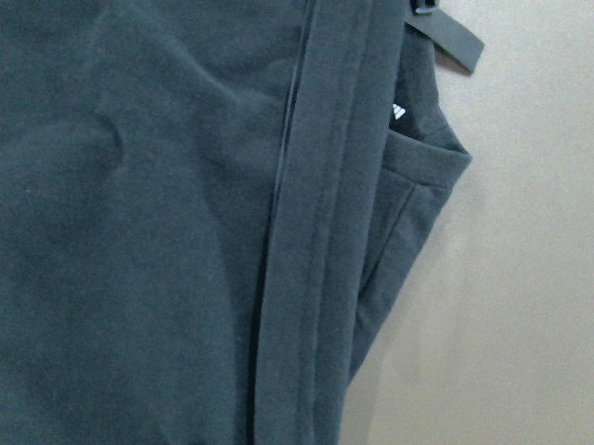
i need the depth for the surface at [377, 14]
16.7 centimetres
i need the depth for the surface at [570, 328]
19.0 centimetres
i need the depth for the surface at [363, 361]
17.0 centimetres
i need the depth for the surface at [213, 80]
16.2 centimetres
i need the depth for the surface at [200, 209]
15.5 centimetres
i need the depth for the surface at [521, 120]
19.3 centimetres
